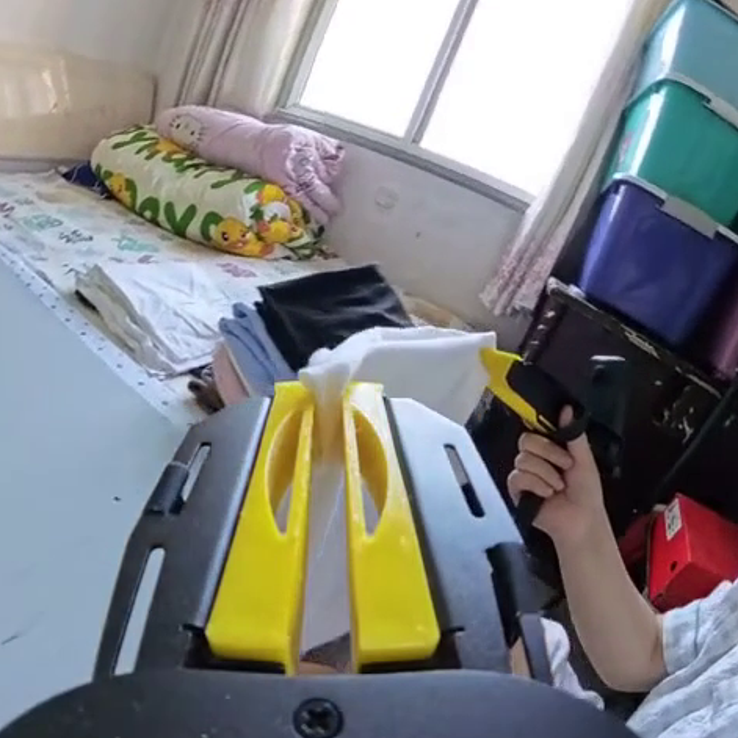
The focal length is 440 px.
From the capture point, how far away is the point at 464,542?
77mm

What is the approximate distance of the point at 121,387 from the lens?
0.626 metres

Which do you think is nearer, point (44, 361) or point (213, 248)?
point (44, 361)

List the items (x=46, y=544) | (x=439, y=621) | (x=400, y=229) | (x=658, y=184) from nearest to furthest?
(x=439, y=621)
(x=46, y=544)
(x=658, y=184)
(x=400, y=229)

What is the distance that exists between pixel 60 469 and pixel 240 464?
501 millimetres

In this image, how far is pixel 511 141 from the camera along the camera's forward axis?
172.1cm

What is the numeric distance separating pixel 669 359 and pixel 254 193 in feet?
4.509

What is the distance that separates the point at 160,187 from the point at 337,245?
0.820 meters

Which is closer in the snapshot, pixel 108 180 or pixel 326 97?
pixel 108 180

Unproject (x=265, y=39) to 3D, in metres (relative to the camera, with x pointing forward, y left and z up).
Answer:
(1.721, 0.464, 1.580)

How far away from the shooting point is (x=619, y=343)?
103.9 cm

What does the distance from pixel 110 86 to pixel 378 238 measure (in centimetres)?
175.2

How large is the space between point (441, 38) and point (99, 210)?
5.529 feet

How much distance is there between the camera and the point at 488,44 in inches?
64.20

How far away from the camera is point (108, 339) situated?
0.730m

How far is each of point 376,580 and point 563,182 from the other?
161.7 cm

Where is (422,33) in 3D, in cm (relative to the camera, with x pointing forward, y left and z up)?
(173.0, -28.3, 158.5)

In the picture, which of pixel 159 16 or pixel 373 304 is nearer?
pixel 373 304

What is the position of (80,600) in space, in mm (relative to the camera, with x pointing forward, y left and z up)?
(320, 266, -218)

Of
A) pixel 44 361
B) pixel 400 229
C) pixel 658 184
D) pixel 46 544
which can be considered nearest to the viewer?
pixel 46 544

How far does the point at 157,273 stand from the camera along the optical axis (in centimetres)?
91.4

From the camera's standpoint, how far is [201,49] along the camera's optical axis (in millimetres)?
1801

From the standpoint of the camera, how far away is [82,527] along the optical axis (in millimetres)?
390
